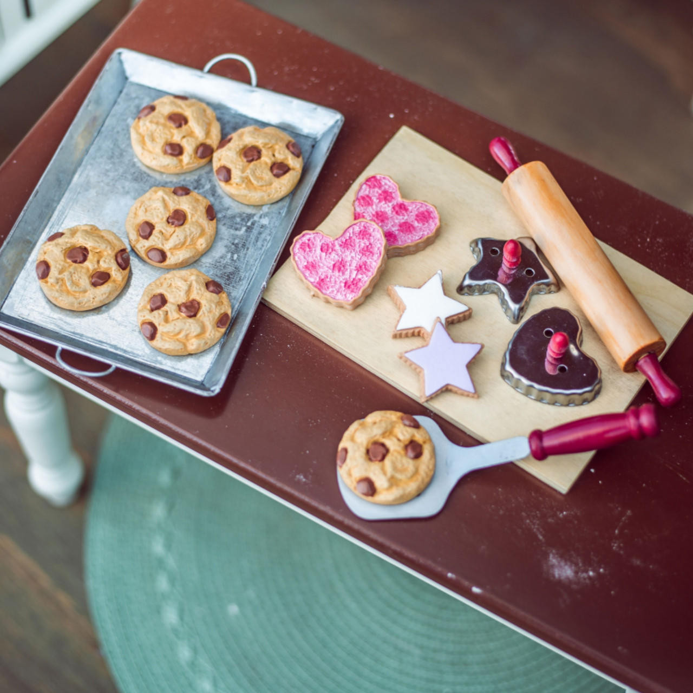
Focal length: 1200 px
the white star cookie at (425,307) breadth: 3 centimetres
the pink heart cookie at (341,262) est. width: 4 centimetres
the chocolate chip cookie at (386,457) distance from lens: 45 centimetres
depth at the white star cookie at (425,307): 48 centimetres
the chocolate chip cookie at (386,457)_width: 4 centimetres
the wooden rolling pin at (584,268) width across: 2 centimetres
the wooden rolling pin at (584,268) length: 13 centimetres
